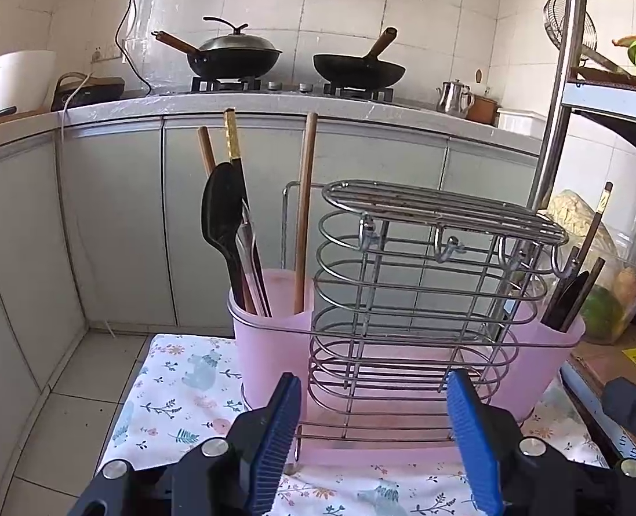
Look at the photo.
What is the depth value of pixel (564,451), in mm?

271 mm or so.

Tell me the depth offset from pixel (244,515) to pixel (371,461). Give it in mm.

Estimated 200 mm.

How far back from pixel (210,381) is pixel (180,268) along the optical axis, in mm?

About 665 mm.

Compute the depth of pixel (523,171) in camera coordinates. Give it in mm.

The camera is 953 mm from pixel (523,171).

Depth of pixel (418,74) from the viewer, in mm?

1327 mm.

